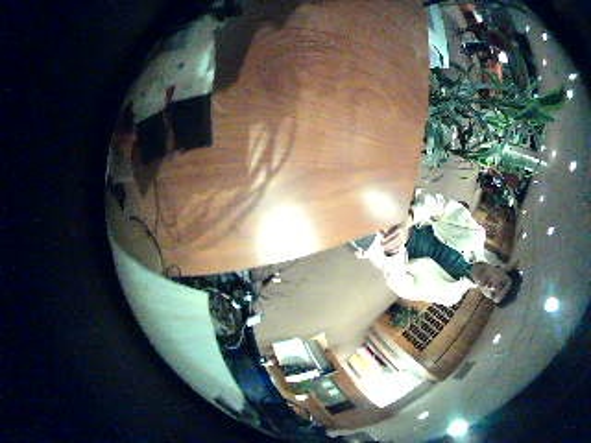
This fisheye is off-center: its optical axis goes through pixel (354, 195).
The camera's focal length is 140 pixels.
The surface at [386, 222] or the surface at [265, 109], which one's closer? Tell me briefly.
Looks like the surface at [265, 109].
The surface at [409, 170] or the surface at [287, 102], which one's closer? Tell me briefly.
Looks like the surface at [287, 102].
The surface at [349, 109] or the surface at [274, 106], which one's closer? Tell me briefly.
Looks like the surface at [274, 106].
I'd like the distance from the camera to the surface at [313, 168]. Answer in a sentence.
Its depth is about 13.9 cm.
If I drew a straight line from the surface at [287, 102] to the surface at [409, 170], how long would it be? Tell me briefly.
Looks like 20.5 cm.
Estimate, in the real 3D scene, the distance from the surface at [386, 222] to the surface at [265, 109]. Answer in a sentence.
My estimate is 23.7 cm.
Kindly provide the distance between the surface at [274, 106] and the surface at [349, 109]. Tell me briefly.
Just about 7.8 cm.
